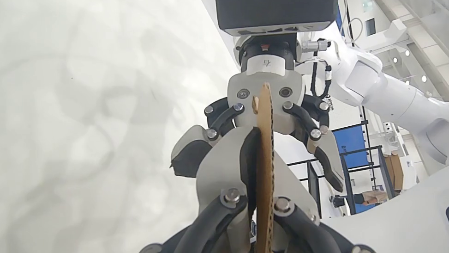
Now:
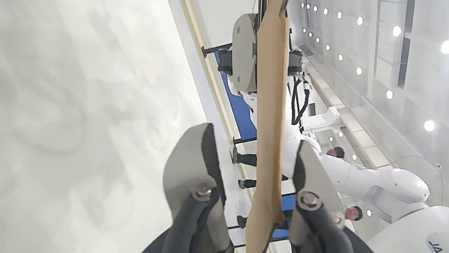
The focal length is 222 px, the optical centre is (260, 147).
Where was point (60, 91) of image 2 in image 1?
[79, 90]
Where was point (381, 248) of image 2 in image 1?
[425, 196]
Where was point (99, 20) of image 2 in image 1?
[98, 4]
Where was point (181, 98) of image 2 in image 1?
[205, 56]
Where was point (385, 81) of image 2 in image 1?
out of view
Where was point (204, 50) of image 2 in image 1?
out of view
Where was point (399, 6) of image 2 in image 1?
out of view
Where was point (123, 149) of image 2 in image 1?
[153, 125]
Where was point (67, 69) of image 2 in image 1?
[80, 67]
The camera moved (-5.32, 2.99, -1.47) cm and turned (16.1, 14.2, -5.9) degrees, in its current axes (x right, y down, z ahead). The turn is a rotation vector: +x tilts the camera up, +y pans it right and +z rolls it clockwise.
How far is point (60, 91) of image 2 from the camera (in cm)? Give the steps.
Match in image 1: (79, 90)
Lens distortion: too large to triangulate
Estimated depth ≈ 20.9 cm
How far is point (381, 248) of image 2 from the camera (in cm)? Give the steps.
Match in image 1: (425, 196)
Lens distortion: too large to triangulate
Estimated depth ≈ 43.0 cm
